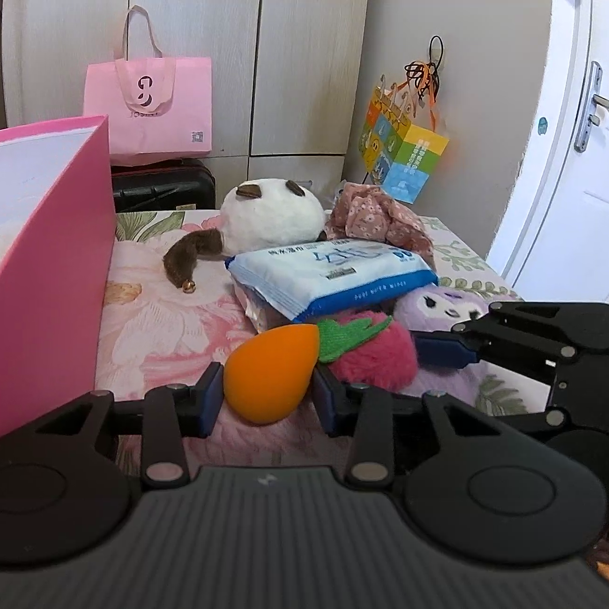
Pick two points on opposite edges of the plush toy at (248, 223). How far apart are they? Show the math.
Real span ~ 12.3 cm
Opposite edges: (163, 258), (315, 197)
Span in pixels = sqrt((315 - 163)**2 + (258 - 197)**2) = 164 px
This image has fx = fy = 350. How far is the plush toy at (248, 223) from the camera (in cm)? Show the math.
Depth = focal length * real span / span in pixels = 350 * 12.3 / 164 = 26.2 cm
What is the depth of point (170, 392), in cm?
10.5
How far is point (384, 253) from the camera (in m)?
0.215
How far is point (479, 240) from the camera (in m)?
0.622
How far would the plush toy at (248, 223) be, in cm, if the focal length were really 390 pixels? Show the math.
Depth = focal length * real span / span in pixels = 390 * 12.3 / 164 = 29.2 cm
